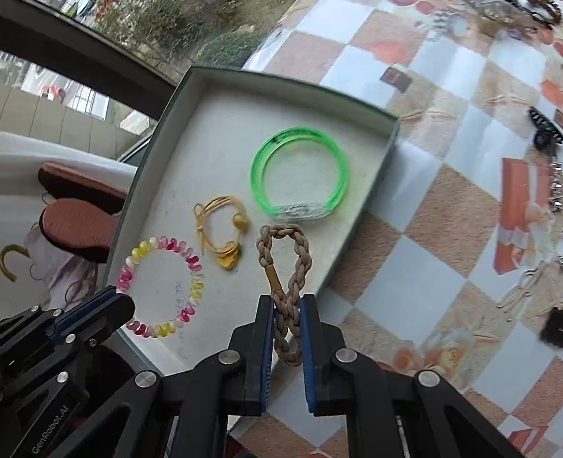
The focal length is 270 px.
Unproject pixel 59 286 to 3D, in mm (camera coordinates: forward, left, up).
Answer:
(452, 501, -124)

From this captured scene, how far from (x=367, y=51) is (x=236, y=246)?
0.216 meters

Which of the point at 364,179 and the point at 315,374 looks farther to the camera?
the point at 364,179

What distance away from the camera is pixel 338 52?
21.6 cm

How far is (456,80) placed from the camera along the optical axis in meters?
0.178

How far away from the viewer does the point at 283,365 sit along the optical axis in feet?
0.703

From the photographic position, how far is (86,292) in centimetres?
48.8

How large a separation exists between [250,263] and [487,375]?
227 millimetres

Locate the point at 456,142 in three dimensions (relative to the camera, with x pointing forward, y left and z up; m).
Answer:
(0.178, -0.140, 0.070)

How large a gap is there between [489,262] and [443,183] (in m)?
0.071

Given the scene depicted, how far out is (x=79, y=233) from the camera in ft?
1.332

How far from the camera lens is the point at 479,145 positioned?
0.170m

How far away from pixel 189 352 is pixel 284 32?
35.2 centimetres

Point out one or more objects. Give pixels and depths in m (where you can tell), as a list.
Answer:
- checkered tablecloth [446,209]: 0.179 m
- braided brown bracelet [287,261]

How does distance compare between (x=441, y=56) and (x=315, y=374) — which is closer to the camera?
(x=315, y=374)

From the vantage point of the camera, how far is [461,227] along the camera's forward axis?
0.570 ft

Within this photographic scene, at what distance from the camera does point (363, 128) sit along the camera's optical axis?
20.3 cm

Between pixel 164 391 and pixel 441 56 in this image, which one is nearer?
pixel 164 391
